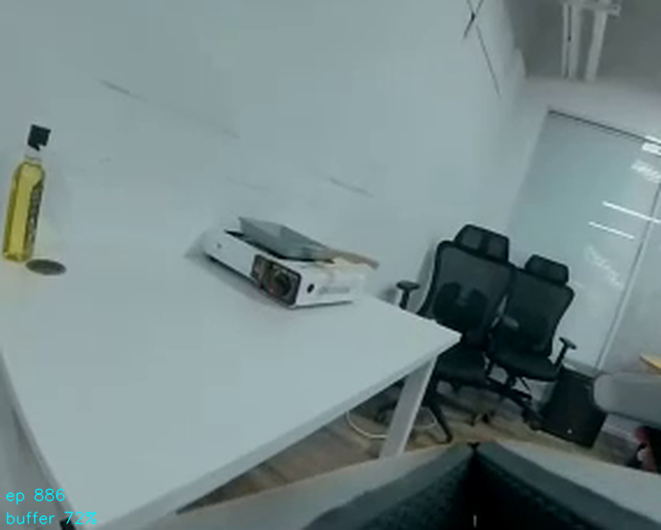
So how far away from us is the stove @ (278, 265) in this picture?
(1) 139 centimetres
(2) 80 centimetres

(2)

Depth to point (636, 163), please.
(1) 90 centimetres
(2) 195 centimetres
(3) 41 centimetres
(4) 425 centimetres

(2)

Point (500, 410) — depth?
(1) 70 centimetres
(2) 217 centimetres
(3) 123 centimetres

(2)

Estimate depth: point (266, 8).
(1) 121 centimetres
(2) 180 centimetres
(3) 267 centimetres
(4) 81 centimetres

(4)

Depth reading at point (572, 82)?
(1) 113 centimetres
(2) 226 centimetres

(2)

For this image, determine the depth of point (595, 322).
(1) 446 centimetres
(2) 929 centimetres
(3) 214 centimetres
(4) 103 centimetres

(3)

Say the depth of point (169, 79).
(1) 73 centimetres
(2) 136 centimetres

(1)

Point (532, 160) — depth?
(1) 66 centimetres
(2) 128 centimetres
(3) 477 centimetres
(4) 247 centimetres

(4)

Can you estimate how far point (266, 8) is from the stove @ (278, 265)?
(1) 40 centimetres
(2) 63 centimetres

(2)

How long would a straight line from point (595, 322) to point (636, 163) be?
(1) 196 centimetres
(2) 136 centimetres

(2)

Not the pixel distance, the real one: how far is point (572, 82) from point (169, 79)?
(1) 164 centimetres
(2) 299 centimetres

(2)

